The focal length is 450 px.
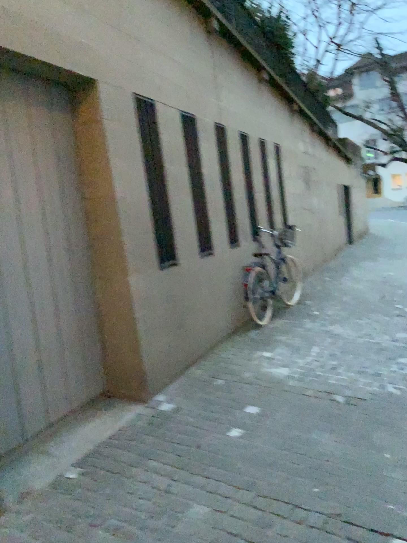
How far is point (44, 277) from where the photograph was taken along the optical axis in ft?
9.90

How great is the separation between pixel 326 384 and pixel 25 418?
6.97 ft

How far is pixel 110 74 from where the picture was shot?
11.1 ft

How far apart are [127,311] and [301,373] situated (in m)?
1.48

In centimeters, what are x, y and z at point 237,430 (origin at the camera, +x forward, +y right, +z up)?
(279, 22, -102)

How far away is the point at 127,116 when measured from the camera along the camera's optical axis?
3.57 metres

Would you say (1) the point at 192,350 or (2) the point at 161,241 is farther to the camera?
(1) the point at 192,350

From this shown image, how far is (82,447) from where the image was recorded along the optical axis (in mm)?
2719

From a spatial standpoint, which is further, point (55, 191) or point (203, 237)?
point (203, 237)

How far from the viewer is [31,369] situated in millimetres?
2902

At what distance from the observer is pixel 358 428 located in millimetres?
2719

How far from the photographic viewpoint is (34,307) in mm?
2920

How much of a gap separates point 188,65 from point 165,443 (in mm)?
3742

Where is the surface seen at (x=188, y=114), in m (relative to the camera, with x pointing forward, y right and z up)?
(4.66, -0.14, 1.56)

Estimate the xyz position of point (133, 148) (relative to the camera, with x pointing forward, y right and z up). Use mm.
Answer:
(3592, -551, 934)

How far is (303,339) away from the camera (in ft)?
14.7

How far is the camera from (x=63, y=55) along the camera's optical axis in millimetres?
2930

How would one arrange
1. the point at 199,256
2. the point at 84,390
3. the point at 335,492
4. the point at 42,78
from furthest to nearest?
the point at 199,256
the point at 84,390
the point at 42,78
the point at 335,492

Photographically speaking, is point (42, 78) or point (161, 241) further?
point (161, 241)

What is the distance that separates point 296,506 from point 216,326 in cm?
282

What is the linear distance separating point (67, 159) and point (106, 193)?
375 millimetres

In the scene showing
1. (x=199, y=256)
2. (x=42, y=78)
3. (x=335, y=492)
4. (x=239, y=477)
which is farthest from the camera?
(x=199, y=256)

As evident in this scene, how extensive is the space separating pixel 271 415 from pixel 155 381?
1093mm
